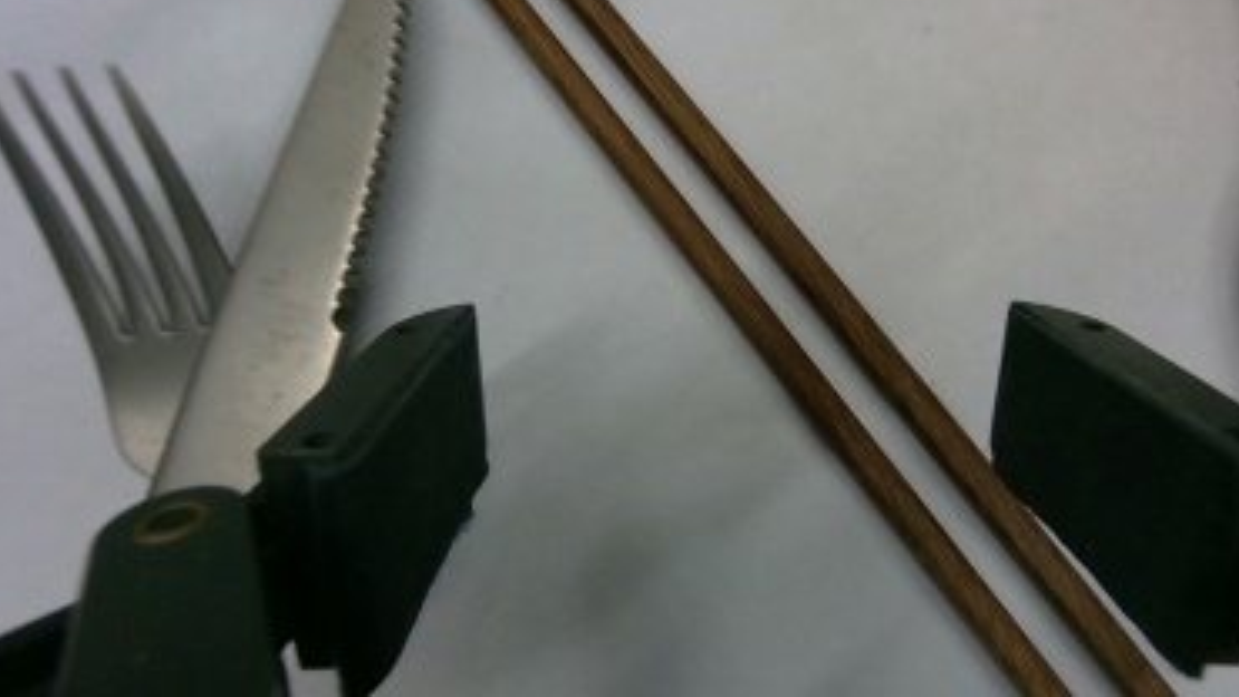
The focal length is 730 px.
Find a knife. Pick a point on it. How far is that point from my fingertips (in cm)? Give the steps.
Where the fingertips would meet: pixel (744, 343), depth ≈ 11.4 cm
Knife: pixel (309, 279), depth ≈ 11.2 cm
Forward = object depth - fingertip depth = 11.2 - 11.4 = -0.2 cm
Right of the fingertips ≈ -6.7 cm
Down from the fingertips ≈ -1.0 cm
Straight-line distance = sqrt(forward^2 + right^2 + down^2) = sqrt((-0.2)^2 + (-6.7)^2 + (-1.0)^2) = 6.8 cm
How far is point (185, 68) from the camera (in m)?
0.12
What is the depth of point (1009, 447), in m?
0.09
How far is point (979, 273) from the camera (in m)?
0.13
